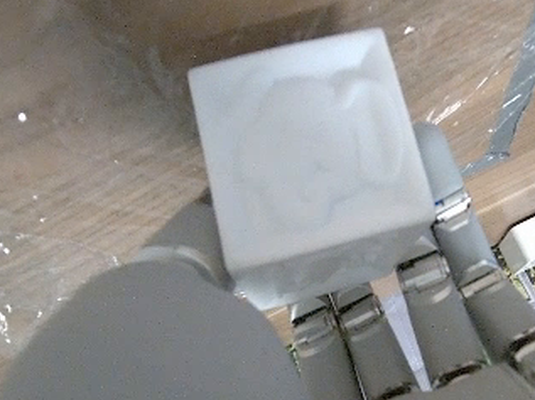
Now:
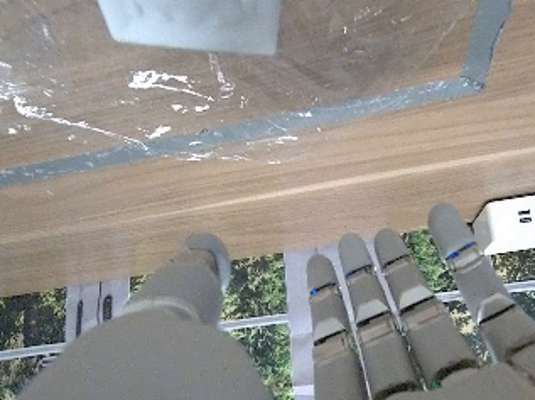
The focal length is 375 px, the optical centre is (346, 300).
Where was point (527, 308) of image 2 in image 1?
out of view
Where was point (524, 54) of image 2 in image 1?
out of view
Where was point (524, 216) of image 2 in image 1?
out of view
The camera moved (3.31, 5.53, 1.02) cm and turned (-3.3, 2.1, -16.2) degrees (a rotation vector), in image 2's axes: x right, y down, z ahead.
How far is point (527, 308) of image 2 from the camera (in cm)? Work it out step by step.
Same point in image 1: out of view, so can't triangulate
Estimated depth: about 48.4 cm
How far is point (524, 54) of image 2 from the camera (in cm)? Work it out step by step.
Same point in image 1: out of view, so can't triangulate
Estimated depth: about 22.5 cm
